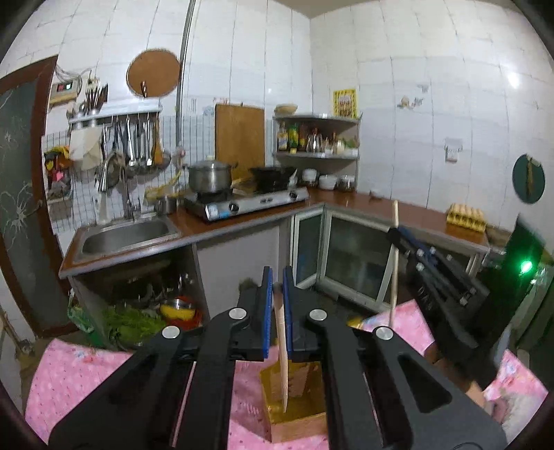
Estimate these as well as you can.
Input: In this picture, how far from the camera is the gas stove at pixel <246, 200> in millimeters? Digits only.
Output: 1073
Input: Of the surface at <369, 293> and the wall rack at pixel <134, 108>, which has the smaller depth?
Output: wall rack at pixel <134, 108>
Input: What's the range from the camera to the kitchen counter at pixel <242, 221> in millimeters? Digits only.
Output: 1013
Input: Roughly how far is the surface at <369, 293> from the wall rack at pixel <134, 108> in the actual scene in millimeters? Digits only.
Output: 1843
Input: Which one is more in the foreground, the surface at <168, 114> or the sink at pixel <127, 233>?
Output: sink at pixel <127, 233>
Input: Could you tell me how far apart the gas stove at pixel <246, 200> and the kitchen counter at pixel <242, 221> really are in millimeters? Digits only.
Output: 121
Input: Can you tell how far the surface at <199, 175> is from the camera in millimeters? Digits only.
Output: 1039
